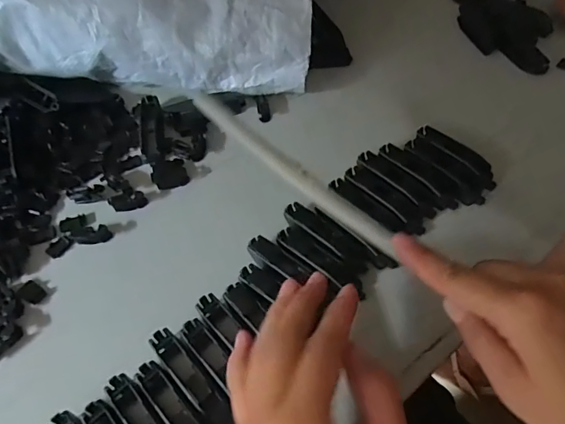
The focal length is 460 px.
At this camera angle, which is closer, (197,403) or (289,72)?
(197,403)

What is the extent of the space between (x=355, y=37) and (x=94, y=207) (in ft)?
1.00

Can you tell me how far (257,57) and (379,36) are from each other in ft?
0.48

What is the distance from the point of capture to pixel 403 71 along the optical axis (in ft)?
1.47

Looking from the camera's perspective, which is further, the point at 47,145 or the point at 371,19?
the point at 371,19

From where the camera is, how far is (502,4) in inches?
18.86

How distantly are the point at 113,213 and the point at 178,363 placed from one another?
0.14 m

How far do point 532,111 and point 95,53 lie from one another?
15.73 inches

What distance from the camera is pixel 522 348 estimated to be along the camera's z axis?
201 mm

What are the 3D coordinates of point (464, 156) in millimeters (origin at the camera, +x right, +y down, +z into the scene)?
(146, -44, 362)

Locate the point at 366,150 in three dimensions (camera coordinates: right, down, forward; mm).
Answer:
(71, -52, 384)

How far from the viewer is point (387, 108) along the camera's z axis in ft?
1.39

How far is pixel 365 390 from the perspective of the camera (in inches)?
8.22

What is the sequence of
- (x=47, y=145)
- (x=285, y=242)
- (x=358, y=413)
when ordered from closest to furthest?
1. (x=358, y=413)
2. (x=285, y=242)
3. (x=47, y=145)

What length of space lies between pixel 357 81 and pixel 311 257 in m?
0.21

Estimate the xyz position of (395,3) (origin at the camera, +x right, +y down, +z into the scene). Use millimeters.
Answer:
(126, -232, 505)

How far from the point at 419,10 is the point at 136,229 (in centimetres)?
37.4

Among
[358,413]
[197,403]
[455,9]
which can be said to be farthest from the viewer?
[455,9]

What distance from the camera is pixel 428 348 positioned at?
0.979 ft

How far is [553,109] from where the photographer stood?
40.9 centimetres

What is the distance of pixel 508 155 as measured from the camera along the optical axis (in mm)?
370

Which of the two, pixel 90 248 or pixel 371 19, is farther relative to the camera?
pixel 371 19

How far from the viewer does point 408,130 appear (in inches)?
15.61
